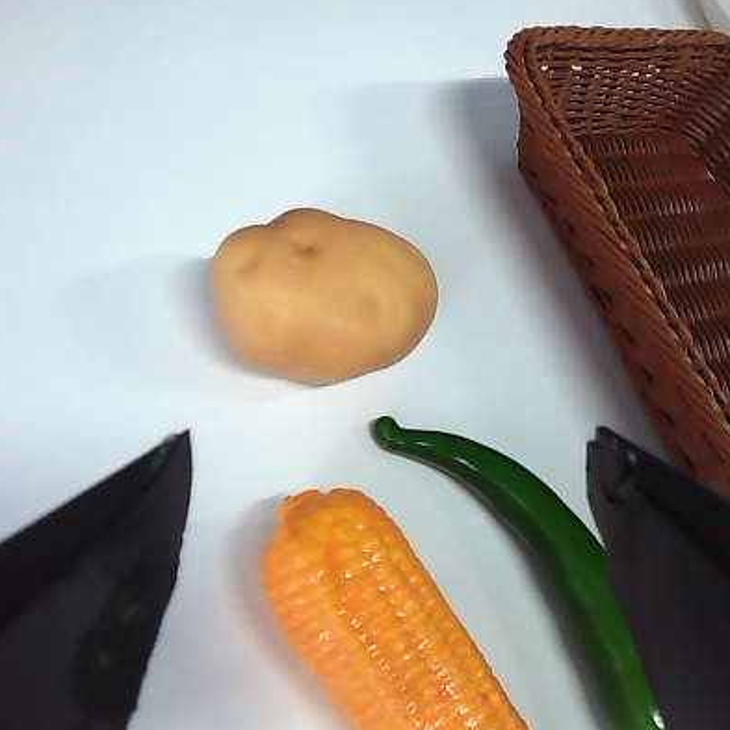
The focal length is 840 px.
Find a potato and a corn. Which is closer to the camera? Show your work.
Potato: pixel (325, 298), depth ~ 30.0 cm
Corn: pixel (359, 604), depth ~ 25.4 cm
Comparison: 25.4 < 30.0
Closer: corn
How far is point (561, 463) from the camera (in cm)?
37.1
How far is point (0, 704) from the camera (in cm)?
7.9
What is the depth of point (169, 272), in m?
0.354
